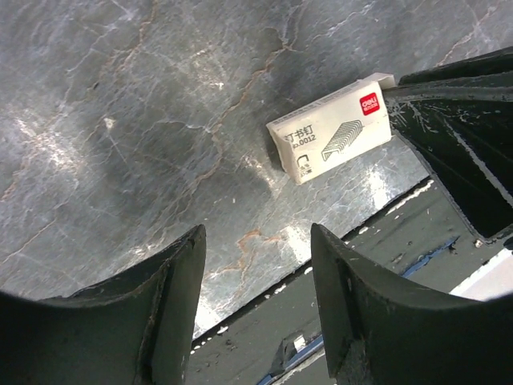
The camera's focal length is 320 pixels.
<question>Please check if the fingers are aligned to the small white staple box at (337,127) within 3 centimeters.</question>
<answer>no</answer>
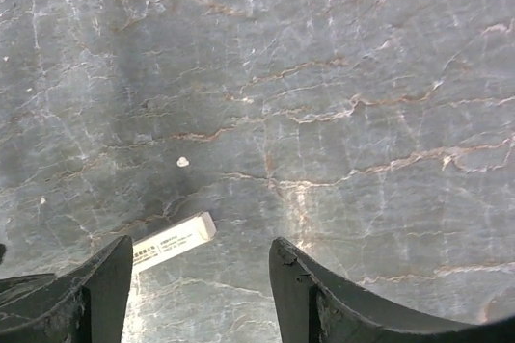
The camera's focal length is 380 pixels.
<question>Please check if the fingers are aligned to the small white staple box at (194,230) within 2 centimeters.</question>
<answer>no</answer>
